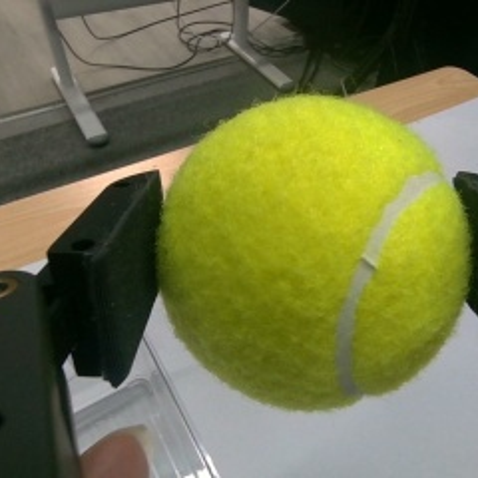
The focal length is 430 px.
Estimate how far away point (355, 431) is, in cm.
26.0
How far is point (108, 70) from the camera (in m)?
1.789
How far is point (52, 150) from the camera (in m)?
1.425
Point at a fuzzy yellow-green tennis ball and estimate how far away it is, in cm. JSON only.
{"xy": [315, 247], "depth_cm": 7.7}
